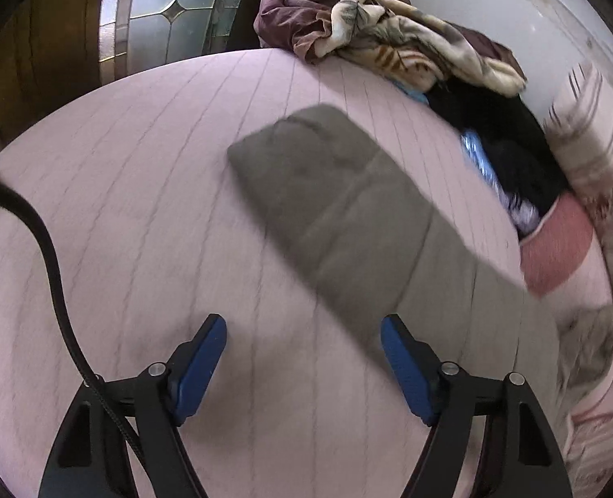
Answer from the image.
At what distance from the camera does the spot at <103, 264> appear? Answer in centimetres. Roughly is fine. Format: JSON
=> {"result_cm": 11}
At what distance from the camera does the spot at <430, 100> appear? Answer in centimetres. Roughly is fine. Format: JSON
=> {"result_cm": 36}
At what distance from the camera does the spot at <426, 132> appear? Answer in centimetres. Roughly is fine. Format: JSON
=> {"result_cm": 32}
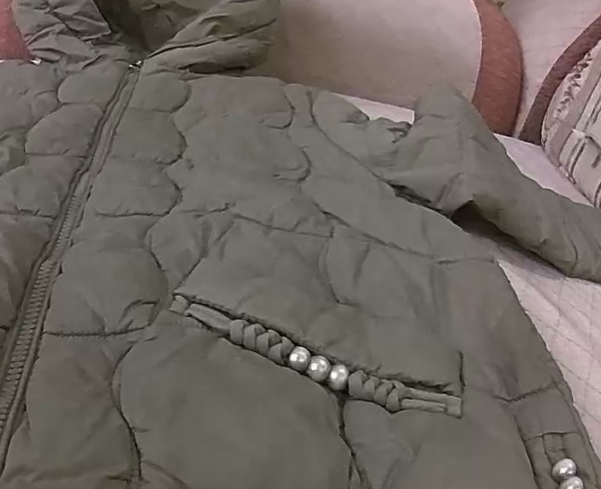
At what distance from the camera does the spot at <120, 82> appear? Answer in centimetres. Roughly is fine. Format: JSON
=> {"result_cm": 50}
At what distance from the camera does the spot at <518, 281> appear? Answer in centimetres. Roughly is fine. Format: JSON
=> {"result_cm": 42}
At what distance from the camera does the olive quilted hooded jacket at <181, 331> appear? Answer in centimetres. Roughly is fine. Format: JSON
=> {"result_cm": 22}
